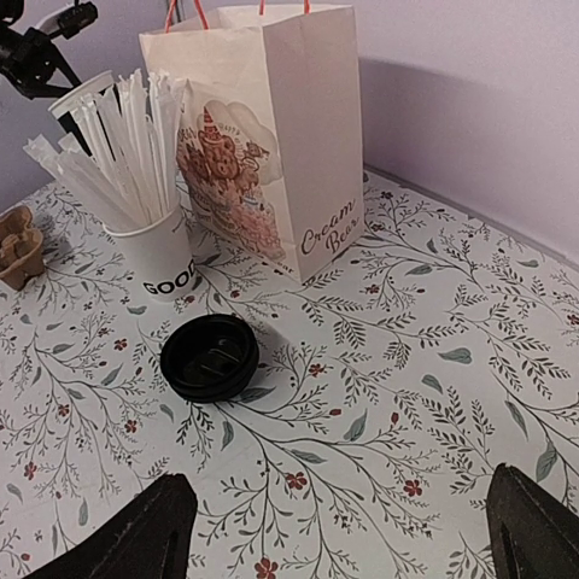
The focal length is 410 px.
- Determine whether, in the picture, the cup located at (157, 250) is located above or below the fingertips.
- above
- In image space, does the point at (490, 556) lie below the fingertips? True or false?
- true
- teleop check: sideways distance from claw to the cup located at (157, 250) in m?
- 0.174 m to the left
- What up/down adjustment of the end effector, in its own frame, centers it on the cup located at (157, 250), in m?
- 0.043 m down
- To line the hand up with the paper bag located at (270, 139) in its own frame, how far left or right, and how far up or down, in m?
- 0.052 m to the left, 0.060 m up
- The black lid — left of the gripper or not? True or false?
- true
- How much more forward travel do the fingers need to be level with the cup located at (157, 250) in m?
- ~0.302 m
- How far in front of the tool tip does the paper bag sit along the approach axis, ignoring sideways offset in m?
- ~0.290 m
